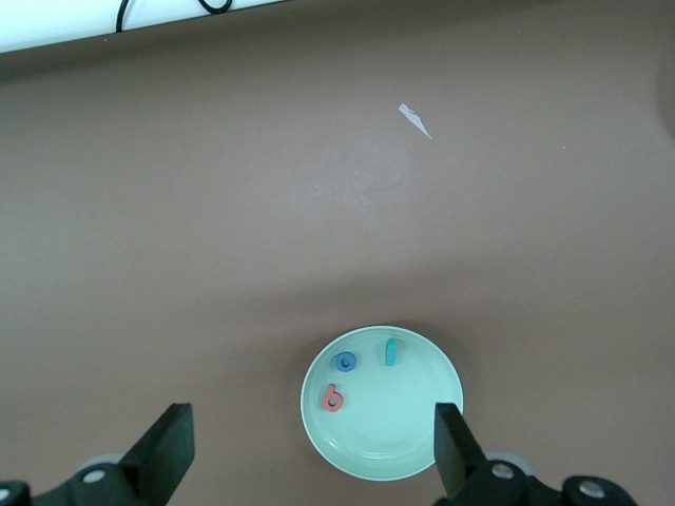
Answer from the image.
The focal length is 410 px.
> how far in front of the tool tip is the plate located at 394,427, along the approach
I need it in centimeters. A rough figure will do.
34
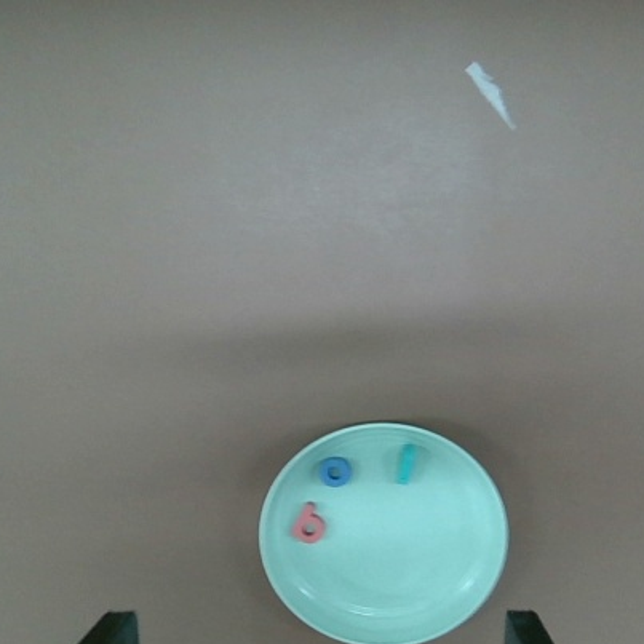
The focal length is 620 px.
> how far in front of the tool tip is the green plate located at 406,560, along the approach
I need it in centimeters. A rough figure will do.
35
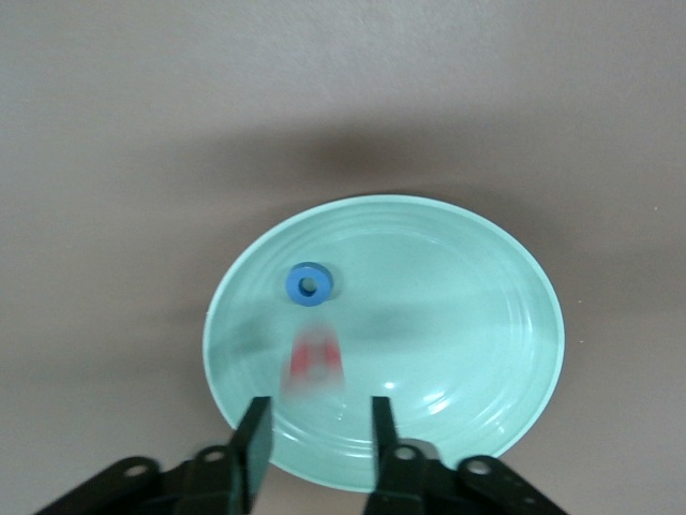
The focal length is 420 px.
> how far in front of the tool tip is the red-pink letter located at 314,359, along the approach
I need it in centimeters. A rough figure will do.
9
